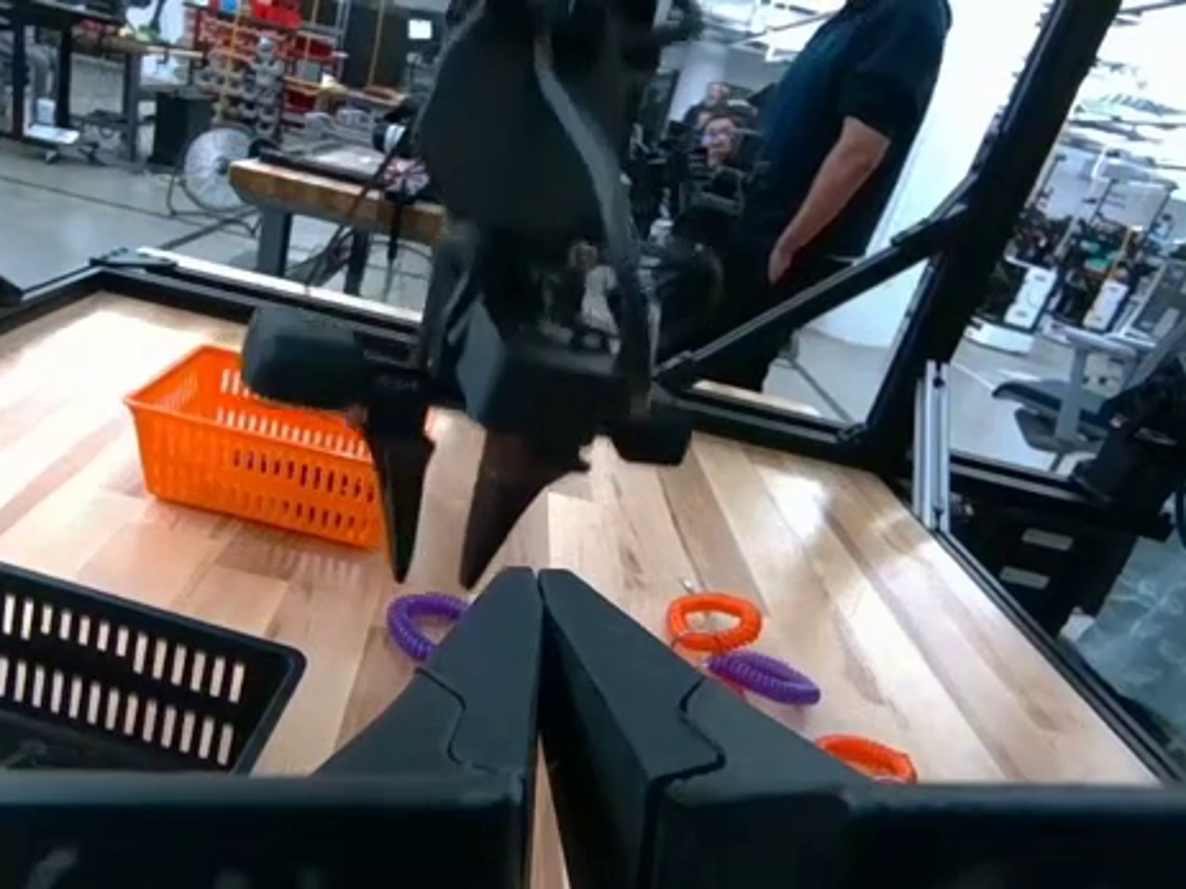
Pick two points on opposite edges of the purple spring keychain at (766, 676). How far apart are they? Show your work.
Real size ≈ 5.1 cm
Edges: (713, 656), (818, 696)
Apparent size = √((818 − 713)² + (696 − 656)²) = 112 px
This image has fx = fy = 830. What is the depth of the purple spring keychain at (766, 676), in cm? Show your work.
Depth = focal length × real size / apparent size = 830 × 5.1 / 112 = 37.8 cm
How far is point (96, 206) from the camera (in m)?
3.910
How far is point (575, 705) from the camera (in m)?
0.082
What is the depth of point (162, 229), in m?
3.740
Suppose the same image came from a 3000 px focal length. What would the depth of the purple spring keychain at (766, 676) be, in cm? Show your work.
Depth = focal length × real size / apparent size = 3000 × 5.1 / 112 = 136.6 cm
